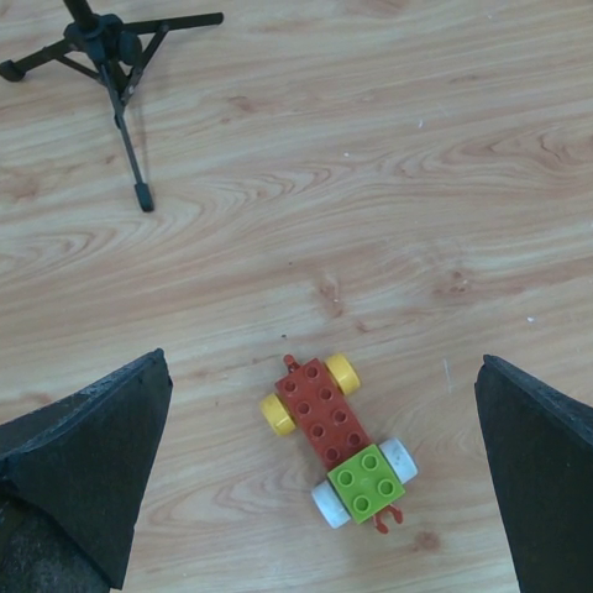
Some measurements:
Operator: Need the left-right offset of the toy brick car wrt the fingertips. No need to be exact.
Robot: Right: 25mm.
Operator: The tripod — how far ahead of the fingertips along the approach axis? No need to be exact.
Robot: Approx. 291mm.
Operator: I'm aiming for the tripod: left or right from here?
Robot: Left.
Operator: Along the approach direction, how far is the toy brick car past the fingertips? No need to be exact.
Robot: Approx. 32mm.
